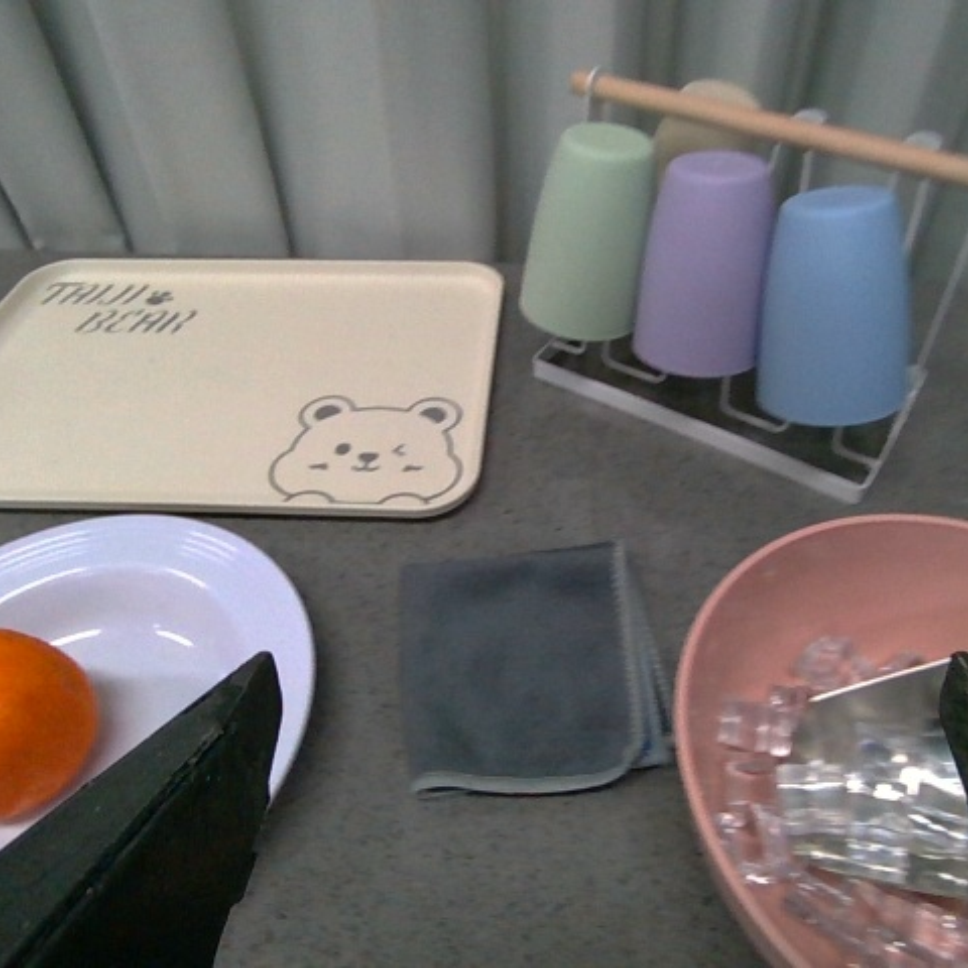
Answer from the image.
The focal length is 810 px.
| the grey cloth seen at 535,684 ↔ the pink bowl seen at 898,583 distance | 16.5 cm |
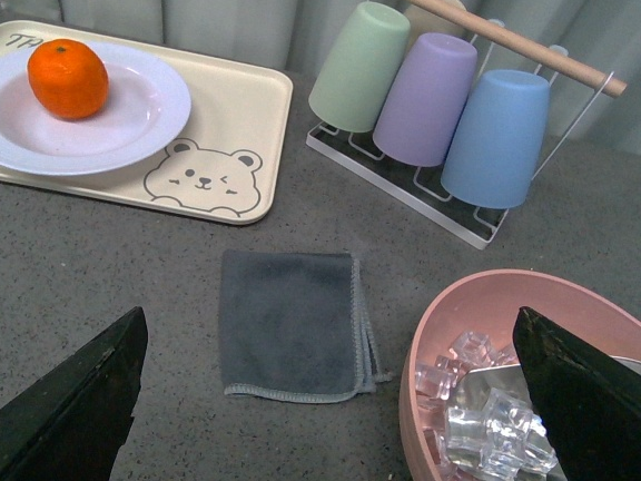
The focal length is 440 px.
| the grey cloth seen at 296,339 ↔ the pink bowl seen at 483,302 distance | 14.0 cm |
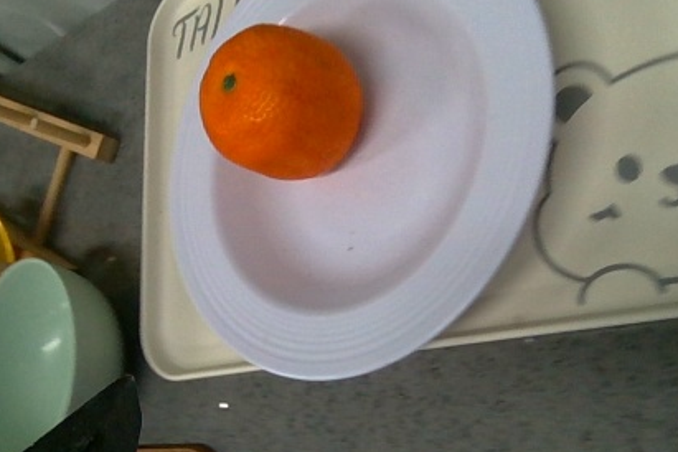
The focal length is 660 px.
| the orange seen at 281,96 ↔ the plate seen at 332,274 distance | 9.3 cm |
